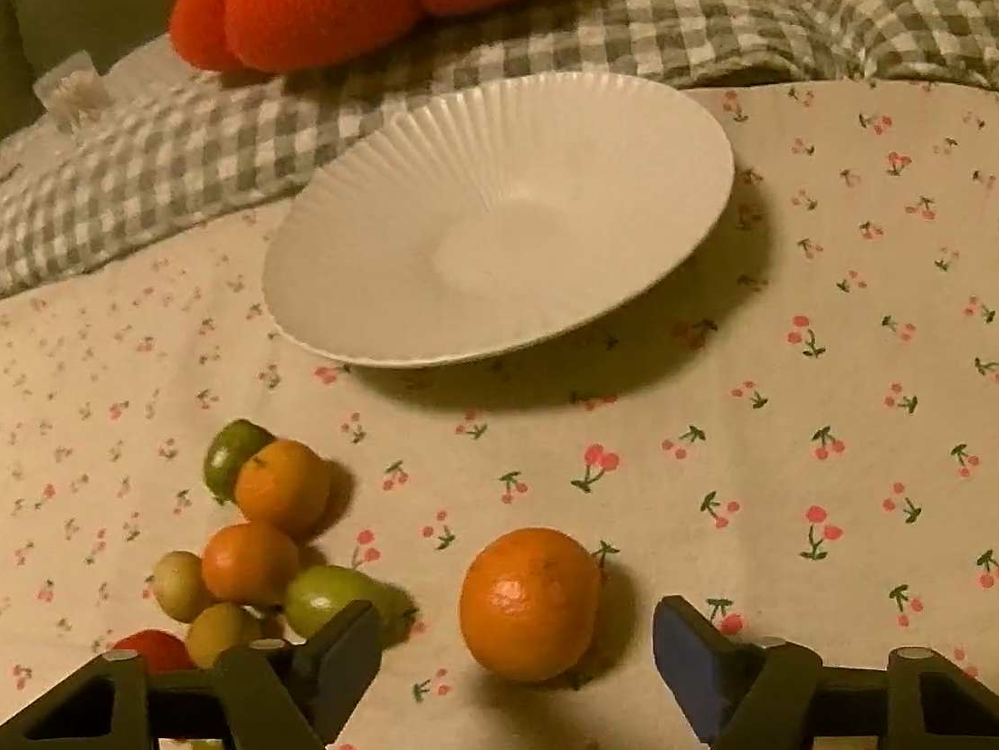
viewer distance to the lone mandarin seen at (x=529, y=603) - 16.8 cm
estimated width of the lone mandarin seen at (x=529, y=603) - 3.7 cm
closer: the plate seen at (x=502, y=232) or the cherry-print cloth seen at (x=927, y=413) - The cherry-print cloth
